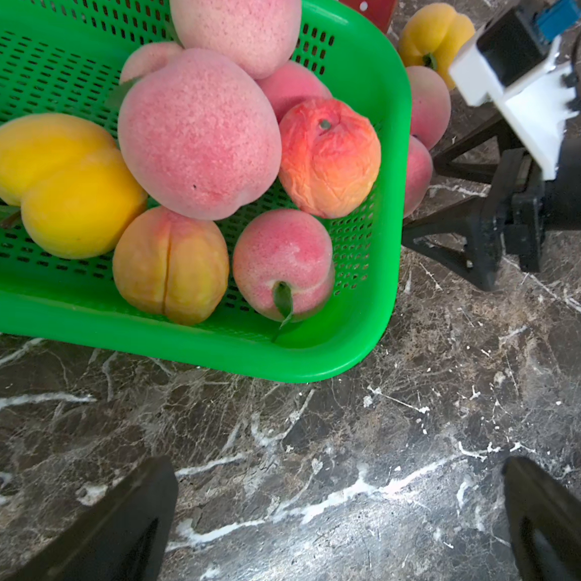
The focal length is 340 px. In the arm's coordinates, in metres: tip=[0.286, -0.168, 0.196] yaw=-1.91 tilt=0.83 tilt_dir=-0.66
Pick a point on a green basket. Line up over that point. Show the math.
Green basket: at (385, 199)
Spot straight below the gripper: (258, 423)
Offset right in the picture ≈ 0.066 m
Offset up in the picture ≈ 0.140 m
Picture right, in the arm's axes = (cos(yaw), sin(yaw)) = (cos(-1.91), sin(-1.91)) = (-0.333, -0.943)
Picture up, in the arm's axes = (-sin(yaw), cos(yaw)) = (0.943, -0.333)
Move = offset right * picture right + offset up * picture up = 0.066 * (-0.333, -0.943) + 0.140 * (0.943, -0.333) = (0.110, -0.109) m
Goal = tip + move = (0.286, -0.168) + (0.110, -0.109) = (0.396, -0.277) m
Length of the move = sqrt(0.110^2 + (-0.109)^2) = 0.155 m
Lined up to begin with (within 0.02 m)? 0.155 >= 0.02, so no
